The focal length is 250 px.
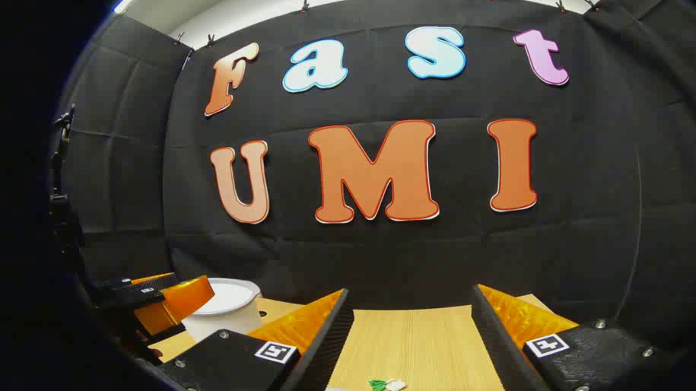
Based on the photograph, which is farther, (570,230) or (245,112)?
(245,112)

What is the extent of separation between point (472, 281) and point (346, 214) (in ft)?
1.43

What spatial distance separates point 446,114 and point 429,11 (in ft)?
1.57

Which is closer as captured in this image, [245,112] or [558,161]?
[558,161]

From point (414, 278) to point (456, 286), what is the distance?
0.13 metres

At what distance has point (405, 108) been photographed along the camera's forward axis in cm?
61.1

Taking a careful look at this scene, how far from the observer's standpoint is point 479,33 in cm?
54.8

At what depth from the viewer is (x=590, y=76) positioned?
435 mm

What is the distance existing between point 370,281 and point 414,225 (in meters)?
0.24

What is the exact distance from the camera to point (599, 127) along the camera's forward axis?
1.484 ft

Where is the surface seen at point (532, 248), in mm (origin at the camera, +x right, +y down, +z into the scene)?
(533, 194, 553)

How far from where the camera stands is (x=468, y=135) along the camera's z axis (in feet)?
1.88

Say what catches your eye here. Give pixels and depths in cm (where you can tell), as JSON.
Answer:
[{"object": "bin", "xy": [227, 309], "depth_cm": 37.1}, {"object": "trash", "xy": [390, 385]}]

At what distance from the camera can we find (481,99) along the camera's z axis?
560 millimetres

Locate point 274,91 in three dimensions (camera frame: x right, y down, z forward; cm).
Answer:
(-25.4, -36.7, 69.8)

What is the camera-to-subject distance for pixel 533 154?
1.746 feet

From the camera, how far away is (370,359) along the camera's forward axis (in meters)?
0.46
